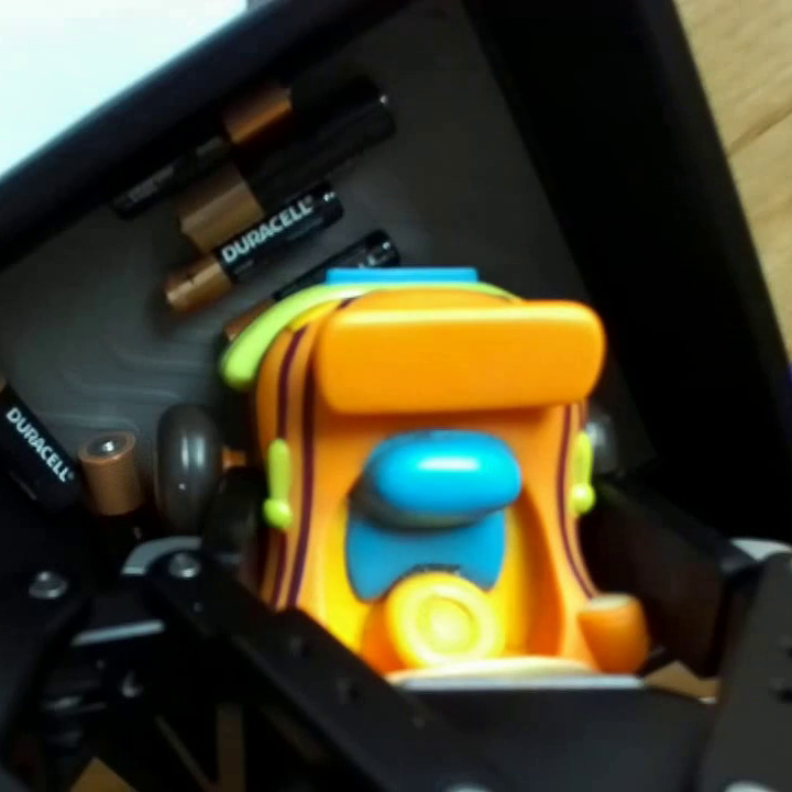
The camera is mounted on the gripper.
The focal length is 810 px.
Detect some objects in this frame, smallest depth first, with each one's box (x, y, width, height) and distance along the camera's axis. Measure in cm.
duracell battery: [111, 82, 198, 137], 15.9 cm
duracell battery: [175, 78, 220, 174], 16.4 cm
duracell battery: [164, 184, 179, 128], 17.3 cm
duracell battery: [223, 230, 177, 111], 18.2 cm
duracell battery: [78, 431, 74, 142], 18.6 cm

